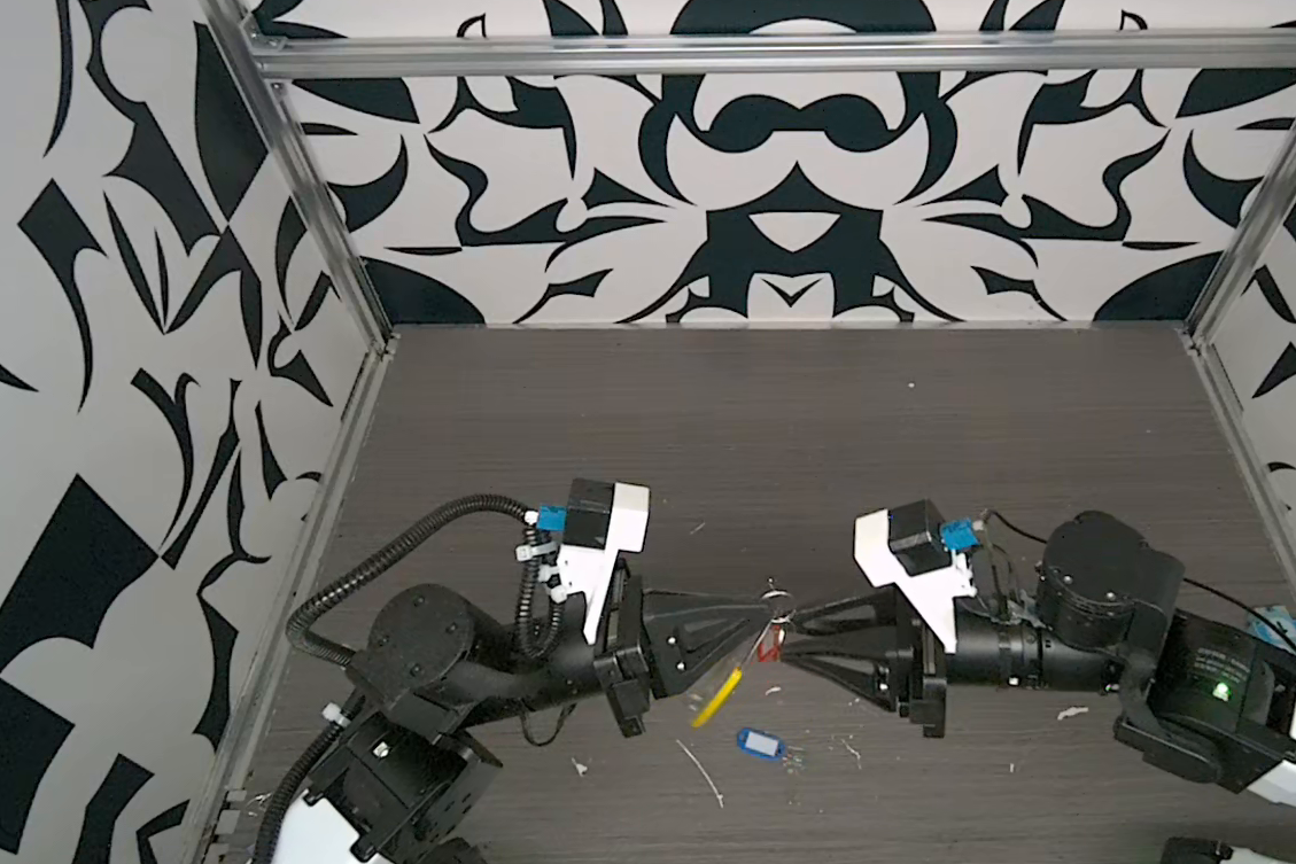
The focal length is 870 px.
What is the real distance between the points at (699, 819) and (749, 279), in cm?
69.2
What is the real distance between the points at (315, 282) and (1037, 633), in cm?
100.0
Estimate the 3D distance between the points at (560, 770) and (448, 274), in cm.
68.5
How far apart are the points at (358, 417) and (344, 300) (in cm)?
16.0
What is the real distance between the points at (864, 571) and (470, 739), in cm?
26.6
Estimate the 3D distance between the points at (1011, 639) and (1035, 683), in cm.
3.8
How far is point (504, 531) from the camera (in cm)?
49.7
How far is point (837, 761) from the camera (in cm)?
85.9
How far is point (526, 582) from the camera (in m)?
0.493
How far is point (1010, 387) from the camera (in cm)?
119.2
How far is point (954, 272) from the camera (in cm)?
121.6
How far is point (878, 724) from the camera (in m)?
0.882
